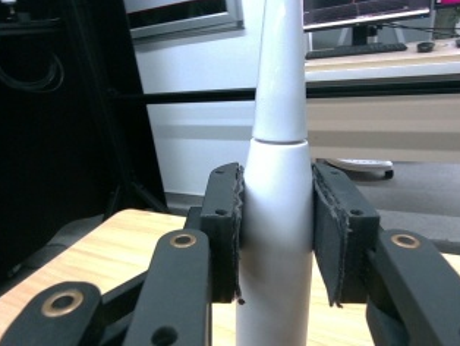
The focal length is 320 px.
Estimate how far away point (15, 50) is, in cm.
116.4
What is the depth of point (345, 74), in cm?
117.2
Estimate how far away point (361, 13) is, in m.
1.496
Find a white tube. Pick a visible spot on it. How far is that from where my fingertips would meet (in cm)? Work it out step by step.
Where the fingertips would meet: pixel (272, 188), depth ≈ 11.2 cm
White tube: pixel (276, 241), depth ≈ 9.3 cm
Ahead = object depth - fingertip depth = 9.3 - 11.2 = -1.9 cm
Right of the fingertips ≈ 0.0 cm
Down from the fingertips ≈ 1.4 cm
Total distance = sqrt(ahead^2 + right^2 + down^2) = sqrt((-1.9)^2 + 0.0^2 + 1.4^2) = 2.4 cm
